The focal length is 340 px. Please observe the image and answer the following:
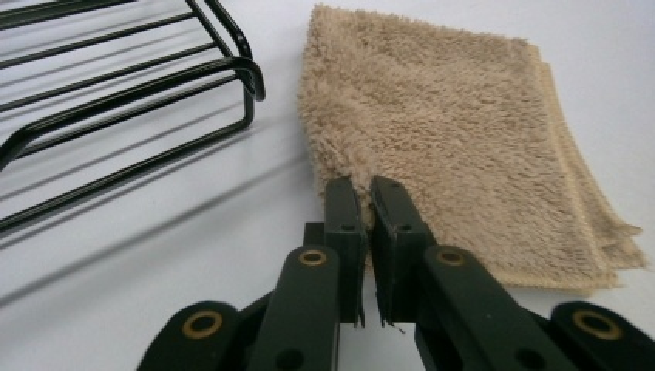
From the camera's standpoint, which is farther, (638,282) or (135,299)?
(638,282)

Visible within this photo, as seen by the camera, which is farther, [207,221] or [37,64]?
[37,64]

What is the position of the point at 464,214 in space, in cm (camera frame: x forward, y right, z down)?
(12.0, 4.9, 1.0)

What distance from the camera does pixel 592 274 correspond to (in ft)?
0.369

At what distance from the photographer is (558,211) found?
12.7 cm

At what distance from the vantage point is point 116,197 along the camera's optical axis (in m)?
0.126

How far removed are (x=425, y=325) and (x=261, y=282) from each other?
64 millimetres

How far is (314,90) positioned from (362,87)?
24 millimetres

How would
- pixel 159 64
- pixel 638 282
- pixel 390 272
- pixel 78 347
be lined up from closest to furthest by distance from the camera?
1. pixel 390 272
2. pixel 78 347
3. pixel 638 282
4. pixel 159 64

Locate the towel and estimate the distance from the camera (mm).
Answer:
[465, 130], 142 mm

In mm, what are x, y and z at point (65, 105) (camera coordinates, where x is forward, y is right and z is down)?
(140, -110, -34)

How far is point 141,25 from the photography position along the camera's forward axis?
16.7 cm

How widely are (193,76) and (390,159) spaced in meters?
0.071

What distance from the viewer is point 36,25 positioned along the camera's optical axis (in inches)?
6.22

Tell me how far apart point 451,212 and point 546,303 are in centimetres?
4.6

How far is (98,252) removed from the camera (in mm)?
116

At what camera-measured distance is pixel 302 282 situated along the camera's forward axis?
0.205 feet

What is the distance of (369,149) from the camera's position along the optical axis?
12.1 centimetres
